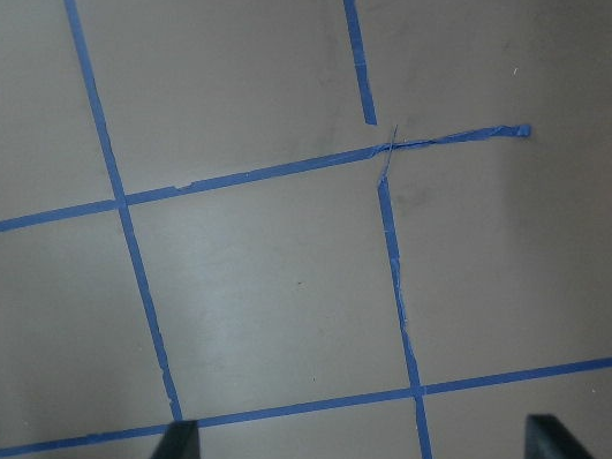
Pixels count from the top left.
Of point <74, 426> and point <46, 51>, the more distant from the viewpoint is point <74, 426>.
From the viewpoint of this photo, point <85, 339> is 55.1cm away.
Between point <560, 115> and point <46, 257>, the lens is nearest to point <560, 115>.
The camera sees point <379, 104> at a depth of 47.5cm.
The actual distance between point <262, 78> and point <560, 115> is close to 26.6cm.
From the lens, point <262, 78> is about 48.0cm away.
